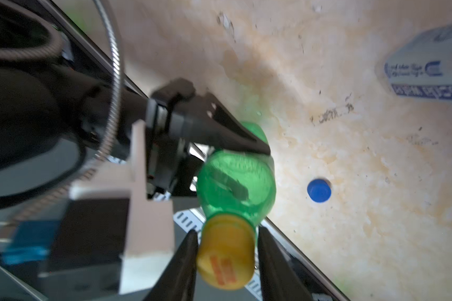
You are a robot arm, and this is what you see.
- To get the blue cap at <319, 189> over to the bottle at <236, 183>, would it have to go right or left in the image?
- Left
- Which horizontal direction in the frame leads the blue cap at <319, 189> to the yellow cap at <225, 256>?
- Left
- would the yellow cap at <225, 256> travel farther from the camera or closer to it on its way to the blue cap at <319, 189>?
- Farther
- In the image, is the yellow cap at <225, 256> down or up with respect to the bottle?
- Down
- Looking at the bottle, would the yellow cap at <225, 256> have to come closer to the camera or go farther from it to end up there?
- Farther
